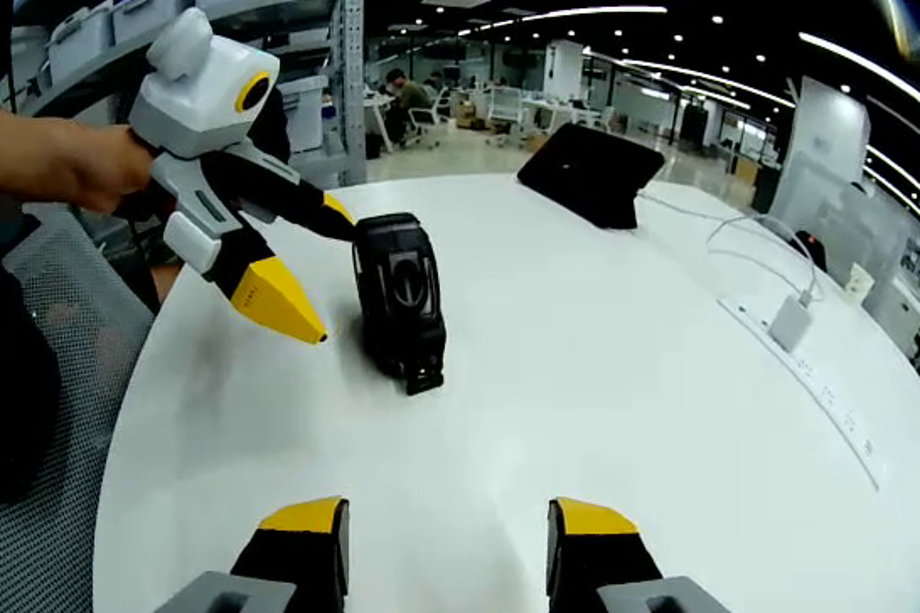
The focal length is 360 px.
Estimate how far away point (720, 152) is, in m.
3.89
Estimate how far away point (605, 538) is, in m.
0.08
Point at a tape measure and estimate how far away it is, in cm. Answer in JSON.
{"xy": [401, 298], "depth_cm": 20.2}
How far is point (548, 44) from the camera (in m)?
4.42
